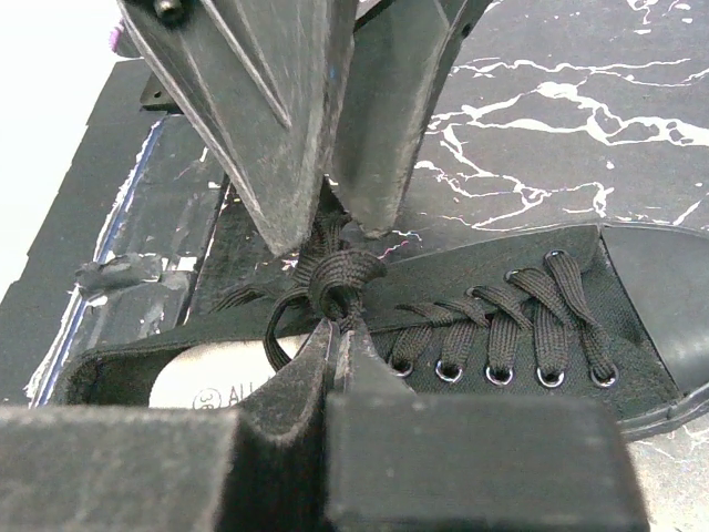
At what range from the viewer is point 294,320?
17.1 cm

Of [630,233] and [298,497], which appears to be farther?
[630,233]

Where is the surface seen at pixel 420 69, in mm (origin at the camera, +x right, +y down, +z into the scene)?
(23, -68, 165)

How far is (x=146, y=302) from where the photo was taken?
265 millimetres

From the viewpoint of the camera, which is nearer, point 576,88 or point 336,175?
point 336,175

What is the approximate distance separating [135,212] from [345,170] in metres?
0.174

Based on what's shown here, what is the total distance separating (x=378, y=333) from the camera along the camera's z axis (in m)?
0.165

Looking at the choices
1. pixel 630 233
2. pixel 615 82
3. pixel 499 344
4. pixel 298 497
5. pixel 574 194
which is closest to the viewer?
pixel 298 497

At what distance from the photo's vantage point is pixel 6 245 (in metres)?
0.310

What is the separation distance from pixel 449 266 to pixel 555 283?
42mm

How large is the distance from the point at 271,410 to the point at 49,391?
23.0cm

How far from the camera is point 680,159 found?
22.7 cm

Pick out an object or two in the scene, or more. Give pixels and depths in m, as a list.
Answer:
- knot (341, 275): 0.158 m

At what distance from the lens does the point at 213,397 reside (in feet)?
0.559

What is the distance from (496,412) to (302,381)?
63 millimetres

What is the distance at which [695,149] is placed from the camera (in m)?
0.228

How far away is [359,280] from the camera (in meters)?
0.159

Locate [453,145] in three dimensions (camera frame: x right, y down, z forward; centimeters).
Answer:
(5.5, -6.6, 26.3)
